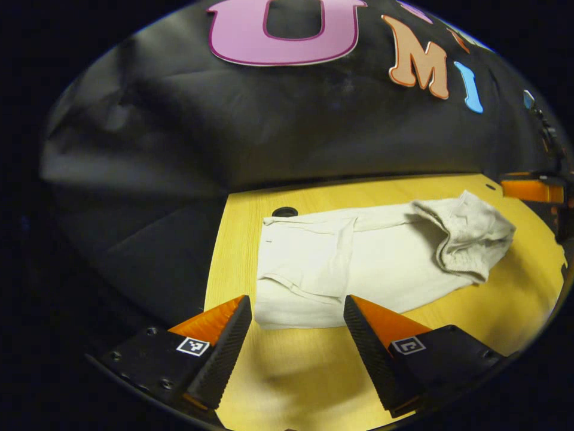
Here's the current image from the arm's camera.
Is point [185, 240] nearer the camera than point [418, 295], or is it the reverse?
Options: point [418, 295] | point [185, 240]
point [418, 295]
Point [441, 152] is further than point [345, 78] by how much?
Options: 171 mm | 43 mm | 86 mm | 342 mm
171 mm
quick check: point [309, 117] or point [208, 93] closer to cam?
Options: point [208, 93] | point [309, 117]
point [208, 93]
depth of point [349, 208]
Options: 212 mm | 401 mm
401 mm
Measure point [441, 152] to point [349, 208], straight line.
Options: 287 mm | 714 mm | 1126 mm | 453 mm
453 mm
